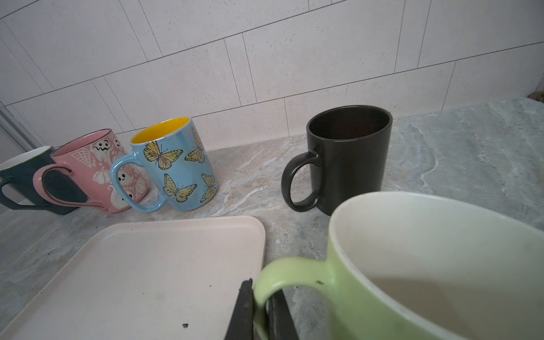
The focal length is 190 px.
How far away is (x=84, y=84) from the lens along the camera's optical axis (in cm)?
44.9

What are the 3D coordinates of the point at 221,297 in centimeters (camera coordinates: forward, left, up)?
(18.5, 3.9, -10.4)

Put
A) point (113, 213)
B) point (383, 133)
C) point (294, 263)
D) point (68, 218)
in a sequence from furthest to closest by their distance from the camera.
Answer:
1. point (68, 218)
2. point (113, 213)
3. point (383, 133)
4. point (294, 263)

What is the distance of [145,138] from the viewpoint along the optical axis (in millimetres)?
282

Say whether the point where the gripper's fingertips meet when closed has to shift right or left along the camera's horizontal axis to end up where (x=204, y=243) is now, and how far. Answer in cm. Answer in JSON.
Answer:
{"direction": "left", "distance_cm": 7.2}

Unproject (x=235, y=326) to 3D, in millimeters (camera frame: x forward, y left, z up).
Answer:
(65, 9, -46)

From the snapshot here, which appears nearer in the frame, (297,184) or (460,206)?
(460,206)

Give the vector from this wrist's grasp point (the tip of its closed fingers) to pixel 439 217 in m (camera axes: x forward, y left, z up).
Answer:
(0.003, -0.092, 0.034)

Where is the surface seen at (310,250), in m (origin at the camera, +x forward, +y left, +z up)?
(0.204, -0.051, -0.068)

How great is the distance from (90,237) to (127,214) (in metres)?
0.059

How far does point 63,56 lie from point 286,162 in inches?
21.06

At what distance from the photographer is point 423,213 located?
0.331ft

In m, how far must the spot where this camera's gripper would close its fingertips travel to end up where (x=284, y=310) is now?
0.025

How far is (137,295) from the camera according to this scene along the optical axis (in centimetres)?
20.9

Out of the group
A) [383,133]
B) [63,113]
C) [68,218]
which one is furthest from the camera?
[63,113]

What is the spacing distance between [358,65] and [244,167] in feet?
0.940

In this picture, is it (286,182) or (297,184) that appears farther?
(297,184)

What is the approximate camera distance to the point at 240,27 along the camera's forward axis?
0.355 metres

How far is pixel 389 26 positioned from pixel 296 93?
0.598 ft

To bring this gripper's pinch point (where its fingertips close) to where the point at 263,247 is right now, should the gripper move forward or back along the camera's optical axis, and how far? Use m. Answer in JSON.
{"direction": "forward", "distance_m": 0.112}

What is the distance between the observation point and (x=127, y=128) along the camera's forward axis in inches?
19.92

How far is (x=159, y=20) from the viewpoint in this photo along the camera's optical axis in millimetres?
363

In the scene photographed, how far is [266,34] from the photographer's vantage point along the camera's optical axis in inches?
14.04

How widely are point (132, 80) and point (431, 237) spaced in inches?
22.18

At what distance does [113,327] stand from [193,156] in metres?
0.192

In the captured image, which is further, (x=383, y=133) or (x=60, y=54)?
(x=60, y=54)

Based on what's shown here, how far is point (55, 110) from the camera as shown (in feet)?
1.634
